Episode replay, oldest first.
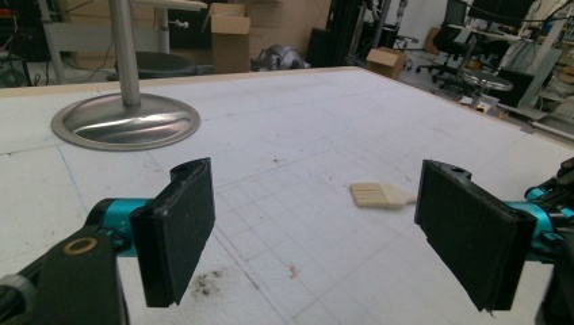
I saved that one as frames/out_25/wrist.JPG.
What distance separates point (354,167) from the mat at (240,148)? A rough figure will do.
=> The distance is about 127 mm.
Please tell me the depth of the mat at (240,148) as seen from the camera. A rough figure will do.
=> About 323 mm.
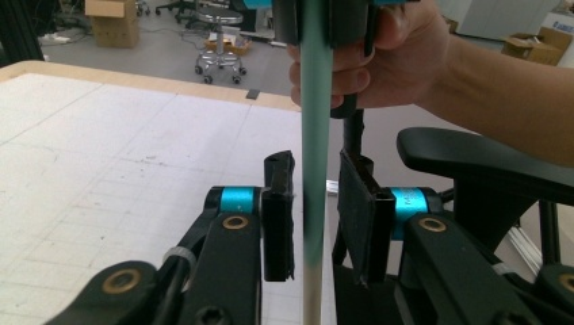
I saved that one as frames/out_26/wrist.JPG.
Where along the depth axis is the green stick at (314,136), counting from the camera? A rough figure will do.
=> Somewhere near 82 mm.
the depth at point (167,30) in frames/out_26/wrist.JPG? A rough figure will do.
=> That's 3294 mm.
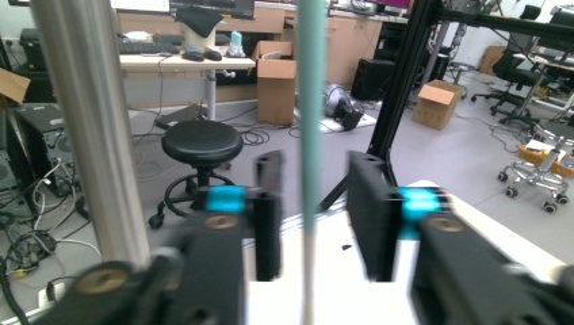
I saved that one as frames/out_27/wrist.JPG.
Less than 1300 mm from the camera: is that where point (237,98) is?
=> No
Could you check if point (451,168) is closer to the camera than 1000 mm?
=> No
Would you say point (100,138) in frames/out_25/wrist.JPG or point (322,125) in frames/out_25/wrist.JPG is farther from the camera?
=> Point (322,125) in frames/out_25/wrist.JPG sits farther back.
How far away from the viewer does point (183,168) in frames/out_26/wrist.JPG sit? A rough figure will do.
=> It's about 339 mm away.
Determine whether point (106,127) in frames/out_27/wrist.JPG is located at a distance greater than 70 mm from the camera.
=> Yes
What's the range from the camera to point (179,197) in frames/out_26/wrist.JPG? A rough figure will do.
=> About 302 mm from the camera.
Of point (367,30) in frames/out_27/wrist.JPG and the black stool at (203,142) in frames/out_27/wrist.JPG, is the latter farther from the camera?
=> No
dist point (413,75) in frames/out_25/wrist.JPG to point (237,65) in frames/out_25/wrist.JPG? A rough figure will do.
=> Roughly 2677 mm in a straight line.
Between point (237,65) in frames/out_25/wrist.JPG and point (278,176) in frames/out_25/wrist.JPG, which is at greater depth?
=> I'd go with point (237,65) in frames/out_25/wrist.JPG.
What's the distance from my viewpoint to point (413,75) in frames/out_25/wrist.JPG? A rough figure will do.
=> I'd estimate 3986 mm.
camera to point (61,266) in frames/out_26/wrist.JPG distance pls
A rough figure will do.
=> Roughly 225 mm.
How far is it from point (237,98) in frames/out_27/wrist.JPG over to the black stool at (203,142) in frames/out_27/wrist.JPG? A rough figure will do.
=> Roughly 1764 mm in a straight line.
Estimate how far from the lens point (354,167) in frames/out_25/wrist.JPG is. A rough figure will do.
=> It's about 327 mm away.
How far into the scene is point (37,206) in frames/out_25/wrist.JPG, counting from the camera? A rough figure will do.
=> It's roughly 209 mm from the lens.
